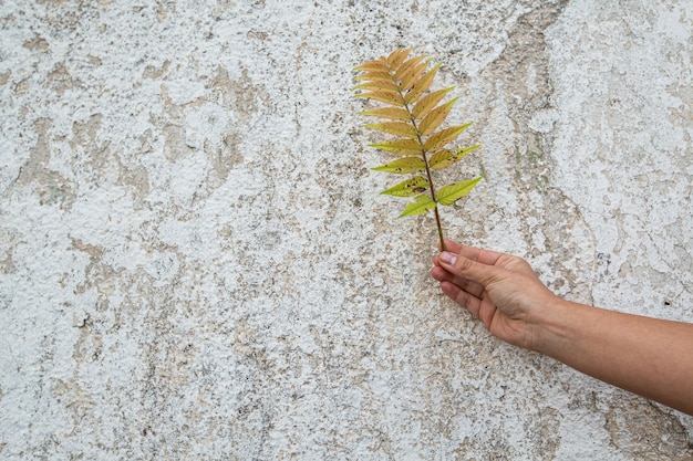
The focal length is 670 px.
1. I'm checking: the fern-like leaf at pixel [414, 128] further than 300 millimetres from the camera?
Yes
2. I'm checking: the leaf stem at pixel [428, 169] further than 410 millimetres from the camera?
Yes
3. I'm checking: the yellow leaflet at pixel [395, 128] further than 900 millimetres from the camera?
No
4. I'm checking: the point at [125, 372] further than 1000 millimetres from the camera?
No
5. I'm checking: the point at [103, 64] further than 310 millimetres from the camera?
Yes
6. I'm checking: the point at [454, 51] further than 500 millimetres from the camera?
Yes
